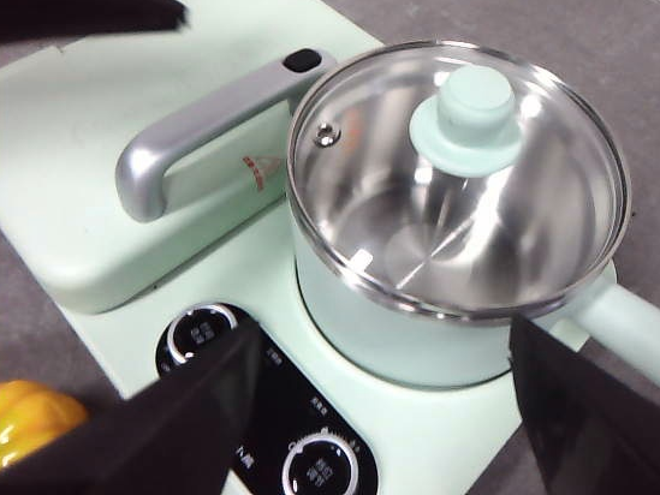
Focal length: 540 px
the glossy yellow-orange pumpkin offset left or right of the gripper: 167mm to the left.
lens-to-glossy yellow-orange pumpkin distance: 256mm.
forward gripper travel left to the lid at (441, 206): 157mm.
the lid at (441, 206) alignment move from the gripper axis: 30mm to the right, then 30mm down.
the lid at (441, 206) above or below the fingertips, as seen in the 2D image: Above.
